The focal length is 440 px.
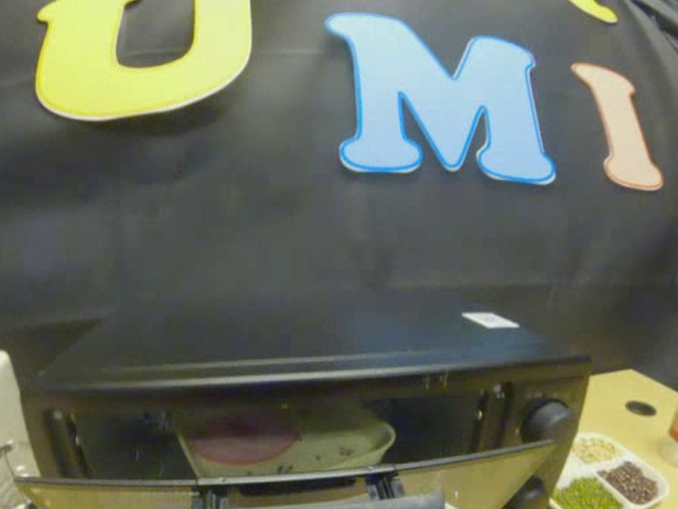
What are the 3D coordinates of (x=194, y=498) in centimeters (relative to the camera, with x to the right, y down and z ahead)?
(-5.0, 9.6, 12.0)

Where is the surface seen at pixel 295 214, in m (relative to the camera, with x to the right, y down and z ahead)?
(-0.054, -0.059, 0.545)

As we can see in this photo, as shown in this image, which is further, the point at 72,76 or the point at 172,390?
the point at 72,76

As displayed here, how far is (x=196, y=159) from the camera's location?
514 mm

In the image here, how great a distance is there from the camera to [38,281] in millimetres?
454

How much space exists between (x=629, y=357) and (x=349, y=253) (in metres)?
0.626

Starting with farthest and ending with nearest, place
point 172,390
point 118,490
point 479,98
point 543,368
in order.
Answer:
point 479,98 > point 543,368 > point 172,390 > point 118,490

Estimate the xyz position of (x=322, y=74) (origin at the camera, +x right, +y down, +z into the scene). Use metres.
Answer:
(-0.012, -0.294, 0.559)

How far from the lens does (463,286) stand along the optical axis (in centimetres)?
60.1

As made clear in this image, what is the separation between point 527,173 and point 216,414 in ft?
2.055

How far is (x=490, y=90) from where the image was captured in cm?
62.8

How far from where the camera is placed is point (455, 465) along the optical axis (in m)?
0.138

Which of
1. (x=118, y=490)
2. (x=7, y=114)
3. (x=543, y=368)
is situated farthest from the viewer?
(x=7, y=114)

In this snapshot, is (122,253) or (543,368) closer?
(543,368)

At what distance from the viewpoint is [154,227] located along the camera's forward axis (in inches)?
19.66

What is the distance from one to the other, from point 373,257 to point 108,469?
1.410 feet

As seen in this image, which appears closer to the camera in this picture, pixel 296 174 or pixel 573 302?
pixel 296 174

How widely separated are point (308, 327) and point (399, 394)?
4.01 inches

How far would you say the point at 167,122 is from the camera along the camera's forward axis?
0.502 meters

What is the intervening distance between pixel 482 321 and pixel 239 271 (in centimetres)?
31.7

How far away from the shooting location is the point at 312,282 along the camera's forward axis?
55.0 cm

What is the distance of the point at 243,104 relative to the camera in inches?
20.86

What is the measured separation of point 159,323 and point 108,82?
1.336 feet
